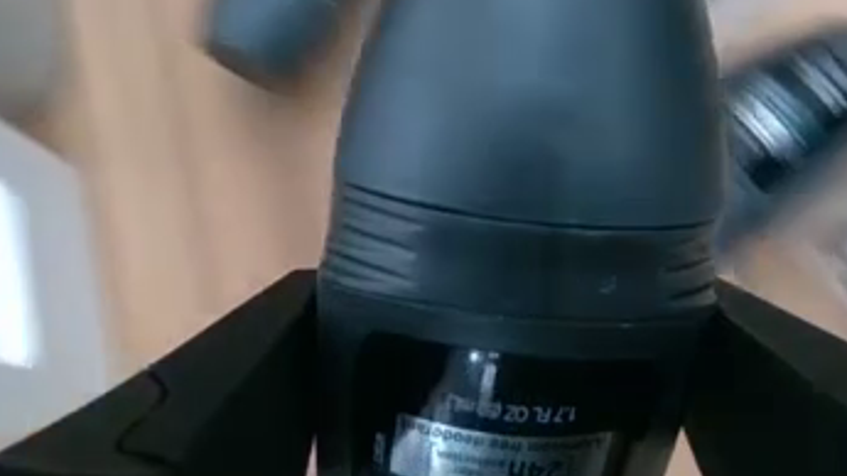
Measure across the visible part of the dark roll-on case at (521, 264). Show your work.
Physical size ≈ 4.3 cm
Edge pixels: (325, 250), (712, 279)
Size in the image = sqrt((712 - 325)^2 + (279 - 250)^2) = 388 px
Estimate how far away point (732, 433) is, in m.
0.086
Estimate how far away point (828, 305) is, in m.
0.229
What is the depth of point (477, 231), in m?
0.079
